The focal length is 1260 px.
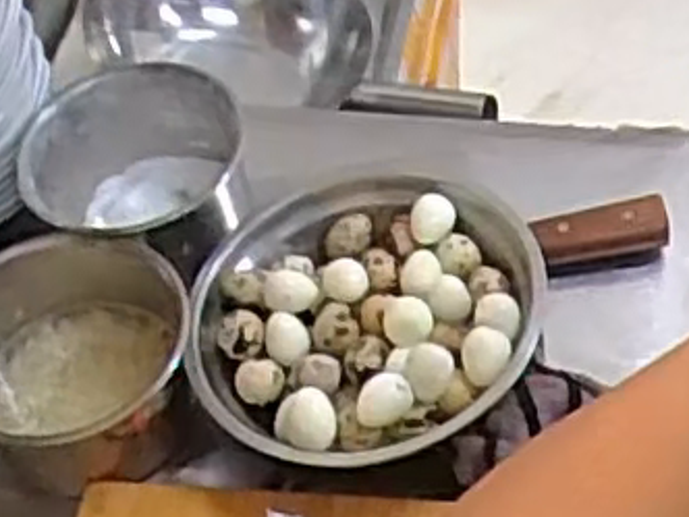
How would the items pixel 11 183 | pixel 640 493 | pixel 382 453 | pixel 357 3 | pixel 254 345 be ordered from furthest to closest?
pixel 357 3
pixel 11 183
pixel 254 345
pixel 382 453
pixel 640 493

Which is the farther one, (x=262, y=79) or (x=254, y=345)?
(x=262, y=79)

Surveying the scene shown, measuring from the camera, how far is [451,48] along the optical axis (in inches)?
53.44

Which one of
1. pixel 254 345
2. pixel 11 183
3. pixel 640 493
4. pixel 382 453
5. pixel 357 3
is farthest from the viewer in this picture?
pixel 357 3

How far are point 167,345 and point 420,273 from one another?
14.7 centimetres

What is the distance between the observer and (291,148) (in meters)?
0.814

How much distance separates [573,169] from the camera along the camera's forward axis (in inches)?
31.54

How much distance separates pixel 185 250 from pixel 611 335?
9.74 inches

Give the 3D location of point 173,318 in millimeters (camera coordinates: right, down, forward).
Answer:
(-95, 34, 713)

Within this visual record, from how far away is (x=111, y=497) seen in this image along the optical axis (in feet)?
2.185

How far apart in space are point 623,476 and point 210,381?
0.360 m

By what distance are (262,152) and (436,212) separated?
0.154 meters

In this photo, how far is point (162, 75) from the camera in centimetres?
76.0

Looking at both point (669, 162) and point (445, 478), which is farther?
point (669, 162)

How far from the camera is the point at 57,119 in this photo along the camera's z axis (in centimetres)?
73.0

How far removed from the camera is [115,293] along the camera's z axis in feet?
2.343

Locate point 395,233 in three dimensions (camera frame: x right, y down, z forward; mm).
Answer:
(29, -14, 709)

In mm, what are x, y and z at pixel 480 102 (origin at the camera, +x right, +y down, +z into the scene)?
(96, -109, 893)

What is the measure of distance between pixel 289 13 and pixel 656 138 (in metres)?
0.337

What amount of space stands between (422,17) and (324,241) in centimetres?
62.3

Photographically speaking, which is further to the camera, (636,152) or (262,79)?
(262,79)

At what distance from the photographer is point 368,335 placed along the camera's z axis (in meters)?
0.669

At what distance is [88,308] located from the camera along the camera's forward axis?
28.36 inches
